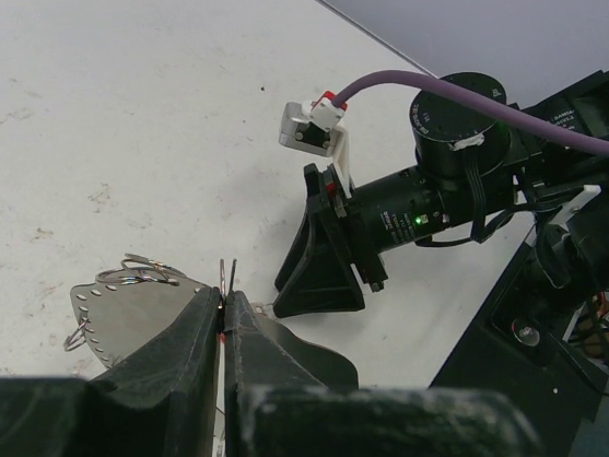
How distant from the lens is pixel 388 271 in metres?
0.511

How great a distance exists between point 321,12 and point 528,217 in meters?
0.441

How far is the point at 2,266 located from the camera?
1.248 ft

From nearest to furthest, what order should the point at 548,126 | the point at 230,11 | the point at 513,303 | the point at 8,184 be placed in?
the point at 548,126
the point at 8,184
the point at 513,303
the point at 230,11

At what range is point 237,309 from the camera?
4.72 inches

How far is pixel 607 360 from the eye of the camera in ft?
1.717

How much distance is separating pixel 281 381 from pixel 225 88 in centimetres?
57.2

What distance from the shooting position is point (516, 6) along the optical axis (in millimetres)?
705

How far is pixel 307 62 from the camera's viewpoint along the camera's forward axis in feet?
2.247

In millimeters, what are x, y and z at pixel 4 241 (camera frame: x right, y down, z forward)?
(-270, 11, 394)

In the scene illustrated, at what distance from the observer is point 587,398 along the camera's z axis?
491 millimetres

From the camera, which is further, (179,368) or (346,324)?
(346,324)

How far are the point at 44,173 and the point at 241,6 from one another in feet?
1.406

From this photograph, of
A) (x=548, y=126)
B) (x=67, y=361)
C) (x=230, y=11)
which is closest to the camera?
(x=548, y=126)

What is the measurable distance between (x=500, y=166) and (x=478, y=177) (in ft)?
0.055

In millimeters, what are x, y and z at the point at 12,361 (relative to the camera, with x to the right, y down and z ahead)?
(-229, 104, 341)

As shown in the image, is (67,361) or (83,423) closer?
(83,423)

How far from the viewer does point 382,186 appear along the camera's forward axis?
14.75 inches

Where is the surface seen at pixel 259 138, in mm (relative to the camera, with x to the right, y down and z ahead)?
(-55, -108, 568)

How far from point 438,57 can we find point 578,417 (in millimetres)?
562

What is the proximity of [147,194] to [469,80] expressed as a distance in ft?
1.025

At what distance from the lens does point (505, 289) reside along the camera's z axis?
54.2cm

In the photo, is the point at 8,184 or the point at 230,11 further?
the point at 230,11
